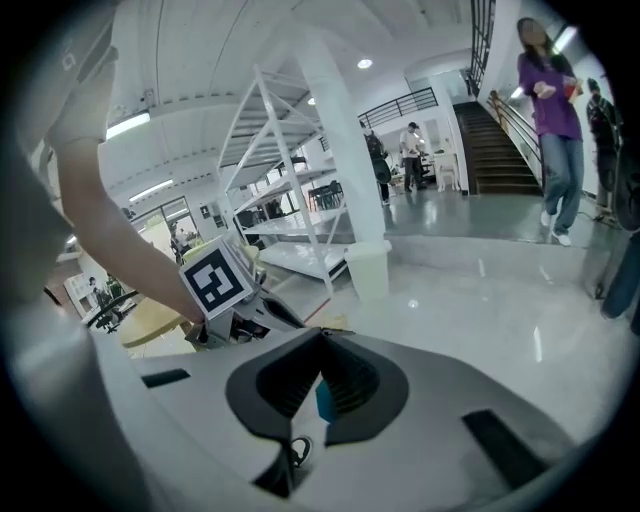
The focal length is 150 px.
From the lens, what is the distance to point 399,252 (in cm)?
135.5

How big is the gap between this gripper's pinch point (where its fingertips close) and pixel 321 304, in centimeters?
120.4

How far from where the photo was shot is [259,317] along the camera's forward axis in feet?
0.574

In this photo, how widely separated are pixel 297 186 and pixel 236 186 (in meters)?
1.891

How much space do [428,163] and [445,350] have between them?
601.4 cm

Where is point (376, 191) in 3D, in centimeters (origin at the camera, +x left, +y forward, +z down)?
(-51.7, 127.9, -53.3)

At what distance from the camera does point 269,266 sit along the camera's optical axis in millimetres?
2440

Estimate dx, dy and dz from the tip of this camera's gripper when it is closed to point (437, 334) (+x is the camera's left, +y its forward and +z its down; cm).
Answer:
(-67.1, 55.0, 42.5)

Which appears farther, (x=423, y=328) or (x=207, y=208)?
(x=207, y=208)

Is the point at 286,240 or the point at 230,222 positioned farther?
the point at 230,222

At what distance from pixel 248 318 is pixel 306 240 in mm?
2300

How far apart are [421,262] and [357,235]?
65.4 centimetres

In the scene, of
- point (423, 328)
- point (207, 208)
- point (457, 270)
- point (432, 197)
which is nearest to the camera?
point (423, 328)

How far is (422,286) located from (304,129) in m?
1.693

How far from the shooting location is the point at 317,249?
1.200 m

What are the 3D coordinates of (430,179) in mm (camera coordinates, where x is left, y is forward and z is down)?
(-3891, 4320, -2476)

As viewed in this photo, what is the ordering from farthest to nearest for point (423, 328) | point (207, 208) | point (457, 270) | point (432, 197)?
point (207, 208), point (432, 197), point (457, 270), point (423, 328)

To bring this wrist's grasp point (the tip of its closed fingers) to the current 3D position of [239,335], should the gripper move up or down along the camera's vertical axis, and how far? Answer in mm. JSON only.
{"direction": "down", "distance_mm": 68}

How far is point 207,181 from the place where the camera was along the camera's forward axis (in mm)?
4193

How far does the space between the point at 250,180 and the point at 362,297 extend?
2460 millimetres

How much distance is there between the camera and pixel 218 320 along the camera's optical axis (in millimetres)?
149

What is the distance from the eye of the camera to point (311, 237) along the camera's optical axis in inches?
45.49

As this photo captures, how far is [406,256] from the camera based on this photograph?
4.338 ft

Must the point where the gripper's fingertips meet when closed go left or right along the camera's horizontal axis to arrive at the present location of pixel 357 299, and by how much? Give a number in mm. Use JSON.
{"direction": "right", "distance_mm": 311}

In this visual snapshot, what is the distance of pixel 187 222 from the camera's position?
13.644ft

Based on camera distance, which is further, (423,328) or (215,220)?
(215,220)

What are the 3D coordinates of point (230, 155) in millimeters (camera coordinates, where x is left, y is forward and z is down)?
(1356, 1875, -1435)
